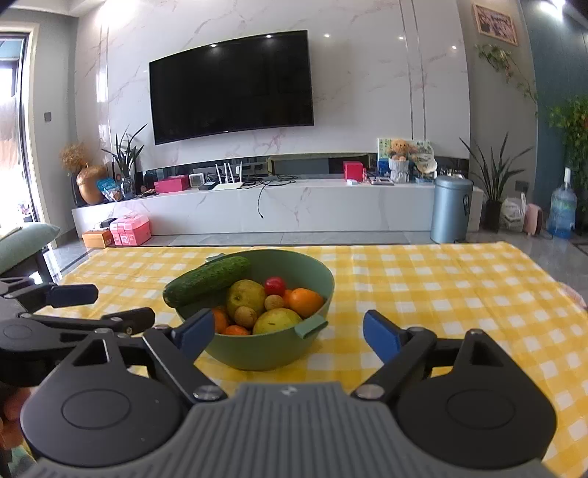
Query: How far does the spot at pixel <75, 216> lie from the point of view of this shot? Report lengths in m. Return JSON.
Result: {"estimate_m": 2.05}
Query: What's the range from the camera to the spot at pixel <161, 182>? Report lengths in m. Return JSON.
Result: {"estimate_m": 1.98}
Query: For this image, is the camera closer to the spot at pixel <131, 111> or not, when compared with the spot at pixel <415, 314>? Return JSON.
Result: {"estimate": false}
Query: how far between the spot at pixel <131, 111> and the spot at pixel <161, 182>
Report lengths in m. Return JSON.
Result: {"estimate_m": 0.73}
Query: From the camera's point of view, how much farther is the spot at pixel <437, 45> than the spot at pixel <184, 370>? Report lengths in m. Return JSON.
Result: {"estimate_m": 1.33}
